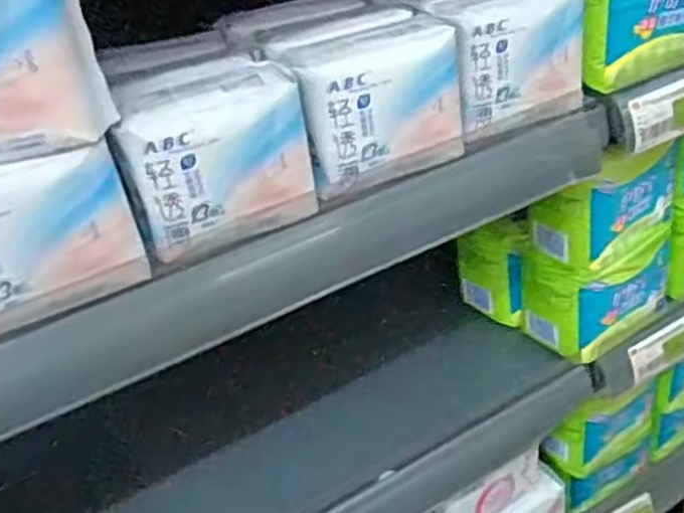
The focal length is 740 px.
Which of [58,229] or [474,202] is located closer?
[58,229]

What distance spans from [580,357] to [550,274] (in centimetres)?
8.6

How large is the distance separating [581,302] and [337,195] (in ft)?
0.913

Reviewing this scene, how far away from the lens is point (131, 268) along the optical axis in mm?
403

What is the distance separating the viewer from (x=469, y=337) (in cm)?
70.8

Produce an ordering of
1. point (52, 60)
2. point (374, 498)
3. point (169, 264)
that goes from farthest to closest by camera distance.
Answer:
point (374, 498), point (169, 264), point (52, 60)

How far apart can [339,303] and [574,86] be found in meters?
0.303

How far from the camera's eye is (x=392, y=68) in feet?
1.379

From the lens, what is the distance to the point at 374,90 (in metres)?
0.423

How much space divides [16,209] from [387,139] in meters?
0.205

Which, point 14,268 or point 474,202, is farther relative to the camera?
point 474,202

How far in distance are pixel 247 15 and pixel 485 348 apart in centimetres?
37.1

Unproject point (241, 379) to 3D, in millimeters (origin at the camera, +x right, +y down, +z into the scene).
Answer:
(-87, 107, 650)

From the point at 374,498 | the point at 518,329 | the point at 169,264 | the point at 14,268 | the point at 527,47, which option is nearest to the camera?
the point at 14,268

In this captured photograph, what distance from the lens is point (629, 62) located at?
1.690ft

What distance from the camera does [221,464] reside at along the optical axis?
62.8 cm

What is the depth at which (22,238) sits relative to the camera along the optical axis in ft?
1.188

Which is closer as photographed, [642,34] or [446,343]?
[642,34]

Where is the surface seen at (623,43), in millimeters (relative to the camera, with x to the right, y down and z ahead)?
(197, -149, 509)

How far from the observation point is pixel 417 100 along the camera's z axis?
0.438 m

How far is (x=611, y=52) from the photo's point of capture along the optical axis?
50.7 cm

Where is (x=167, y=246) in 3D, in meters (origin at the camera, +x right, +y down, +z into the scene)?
(-0.095, -0.005, 0.412)

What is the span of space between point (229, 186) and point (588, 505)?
1.926 ft
